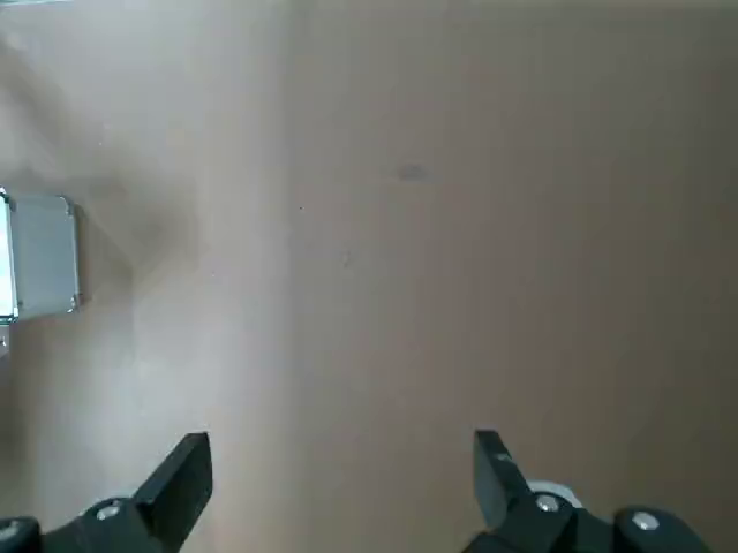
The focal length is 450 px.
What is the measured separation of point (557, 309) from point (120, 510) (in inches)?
24.13

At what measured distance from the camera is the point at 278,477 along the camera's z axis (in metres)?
0.656

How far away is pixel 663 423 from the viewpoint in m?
0.627

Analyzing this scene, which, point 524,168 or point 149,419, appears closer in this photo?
point 524,168

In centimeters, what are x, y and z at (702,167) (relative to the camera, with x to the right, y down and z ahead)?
(45.1, -15.1, 60.0)

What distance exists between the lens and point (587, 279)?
61.7cm

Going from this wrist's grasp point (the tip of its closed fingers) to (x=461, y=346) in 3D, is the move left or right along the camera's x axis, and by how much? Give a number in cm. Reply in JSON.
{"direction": "right", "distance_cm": 13.7}

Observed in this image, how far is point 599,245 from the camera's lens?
0.613 metres

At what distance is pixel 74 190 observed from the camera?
2.093 ft

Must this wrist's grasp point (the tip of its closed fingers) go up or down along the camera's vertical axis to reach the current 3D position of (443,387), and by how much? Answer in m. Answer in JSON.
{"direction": "down", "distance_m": 0.101}

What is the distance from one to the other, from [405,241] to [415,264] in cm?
3.5

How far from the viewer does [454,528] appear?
2.133ft

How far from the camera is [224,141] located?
62.3cm

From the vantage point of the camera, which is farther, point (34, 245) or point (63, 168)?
point (63, 168)

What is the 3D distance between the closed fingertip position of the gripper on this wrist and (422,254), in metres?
0.483

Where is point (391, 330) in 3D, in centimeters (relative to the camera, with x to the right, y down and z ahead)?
(3.0, 7.3, 63.3)

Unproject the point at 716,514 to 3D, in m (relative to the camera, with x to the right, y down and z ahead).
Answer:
(0.492, 0.336, 0.633)

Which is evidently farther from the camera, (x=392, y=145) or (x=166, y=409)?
(x=166, y=409)

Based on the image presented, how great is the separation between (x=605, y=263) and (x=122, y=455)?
75.5cm

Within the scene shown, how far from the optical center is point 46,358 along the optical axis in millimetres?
657

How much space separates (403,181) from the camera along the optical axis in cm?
61.8

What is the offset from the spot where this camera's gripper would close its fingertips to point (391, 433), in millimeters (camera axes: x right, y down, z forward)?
(39, 170, 488)

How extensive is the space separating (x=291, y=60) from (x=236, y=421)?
51.9 centimetres

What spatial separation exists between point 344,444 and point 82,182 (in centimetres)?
53.4

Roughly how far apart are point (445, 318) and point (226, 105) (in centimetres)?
42.8
